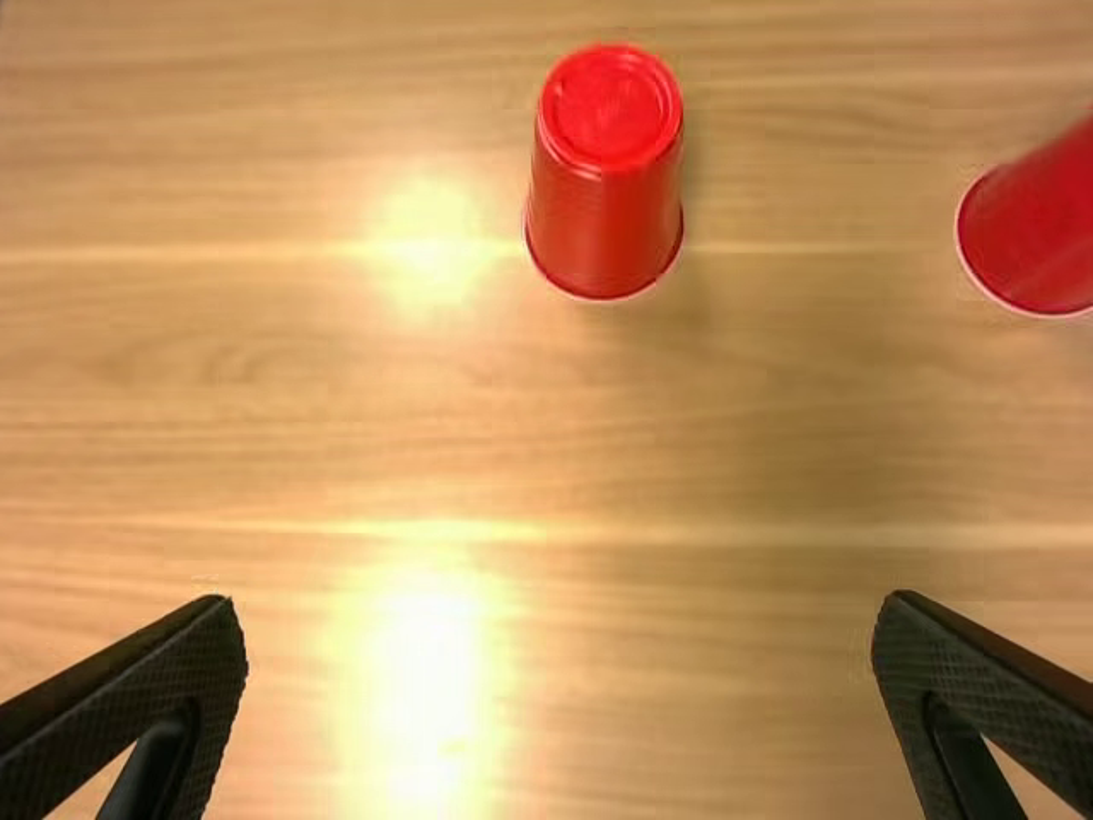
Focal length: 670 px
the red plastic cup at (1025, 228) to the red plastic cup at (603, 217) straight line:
0.22 m
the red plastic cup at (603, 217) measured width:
0.07 m
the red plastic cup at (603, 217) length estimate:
0.13 m
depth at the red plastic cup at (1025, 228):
0.34 m
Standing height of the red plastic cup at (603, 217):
0.11 m
